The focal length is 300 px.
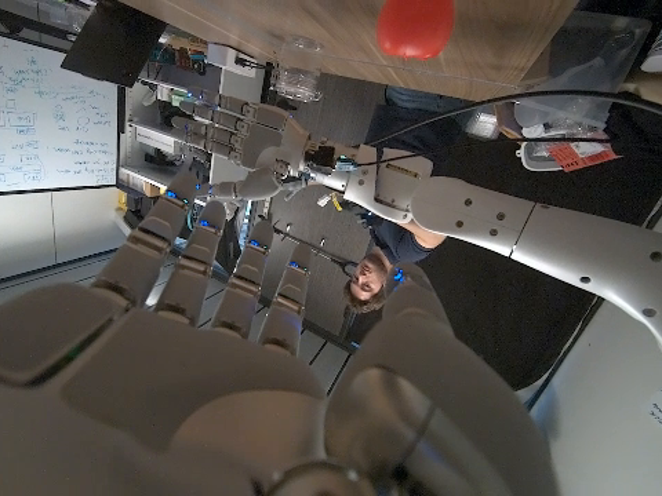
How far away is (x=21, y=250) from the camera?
1.763 metres

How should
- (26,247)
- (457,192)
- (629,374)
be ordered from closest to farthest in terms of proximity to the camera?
(457,192) < (629,374) < (26,247)

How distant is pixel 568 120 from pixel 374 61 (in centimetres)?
110.1

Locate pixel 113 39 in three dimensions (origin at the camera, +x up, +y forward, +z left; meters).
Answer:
(0.514, 0.744, 0.578)

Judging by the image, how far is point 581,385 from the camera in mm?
1819

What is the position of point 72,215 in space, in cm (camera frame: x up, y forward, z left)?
(22.5, 200.8, 192.4)

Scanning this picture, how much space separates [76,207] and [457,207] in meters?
2.628

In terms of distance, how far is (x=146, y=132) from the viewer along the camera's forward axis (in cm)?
214.8

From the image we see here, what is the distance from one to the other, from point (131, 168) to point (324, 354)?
77.59 inches

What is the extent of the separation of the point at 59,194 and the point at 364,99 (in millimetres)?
2189

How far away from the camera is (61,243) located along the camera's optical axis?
199.5 cm

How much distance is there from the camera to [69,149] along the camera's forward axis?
5.685ft

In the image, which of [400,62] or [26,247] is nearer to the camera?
[400,62]

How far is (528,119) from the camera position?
139.9 cm

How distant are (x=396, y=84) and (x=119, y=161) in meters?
2.166

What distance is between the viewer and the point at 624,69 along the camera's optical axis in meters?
1.242

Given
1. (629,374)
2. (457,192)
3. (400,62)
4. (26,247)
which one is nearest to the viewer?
(457,192)

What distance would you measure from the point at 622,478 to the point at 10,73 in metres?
3.215

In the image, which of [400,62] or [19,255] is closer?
[400,62]

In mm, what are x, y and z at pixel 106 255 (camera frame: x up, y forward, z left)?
(-58, 2315, 1893)

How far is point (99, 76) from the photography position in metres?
0.716

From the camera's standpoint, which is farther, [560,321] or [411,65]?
[560,321]

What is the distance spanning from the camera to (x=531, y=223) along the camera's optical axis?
346mm
